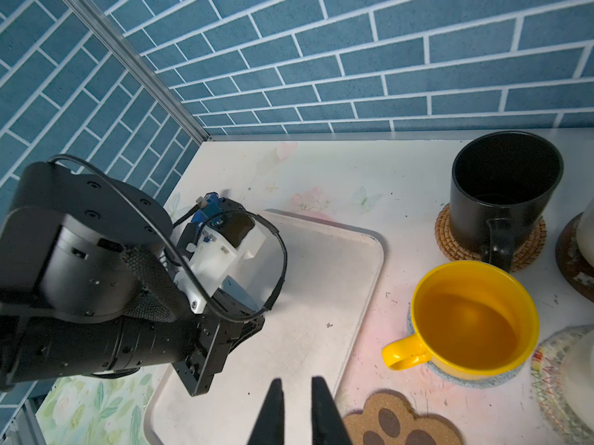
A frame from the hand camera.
the brown disc coaster at (x=530, y=249) sideways distance from gripper (mm; positive means right): 261
forward distance from fingertips along the gripper's pointing direction to the brown disc coaster at (x=530, y=249) (mm): 186
